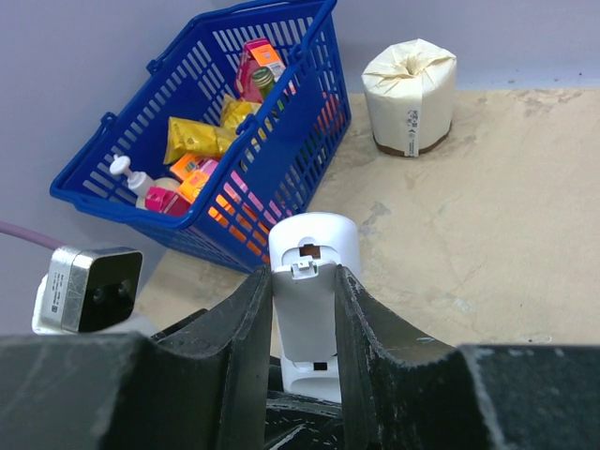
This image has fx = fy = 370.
1. closer to camera: point x=427, y=312 or point x=427, y=123?
point x=427, y=312
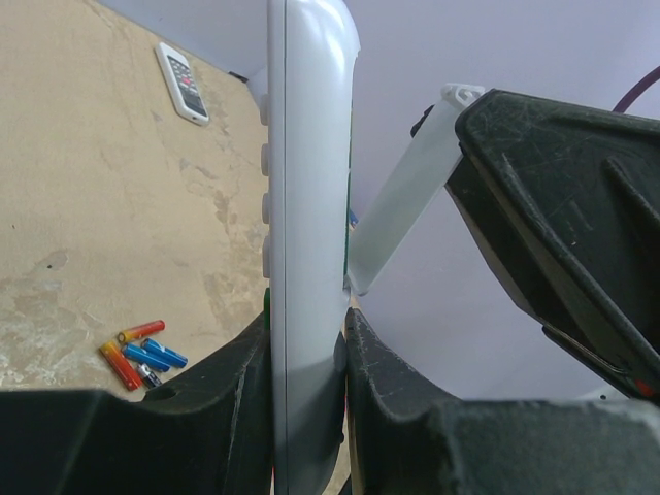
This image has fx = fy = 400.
2. closer to camera: point x=96, y=226 or point x=155, y=209?
point x=96, y=226
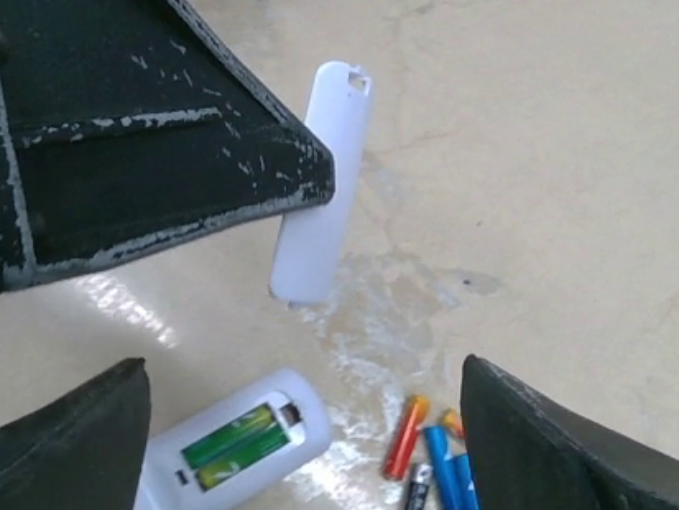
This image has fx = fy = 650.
3. closer to camera: point x=99, y=132 or point x=181, y=346?
point x=99, y=132
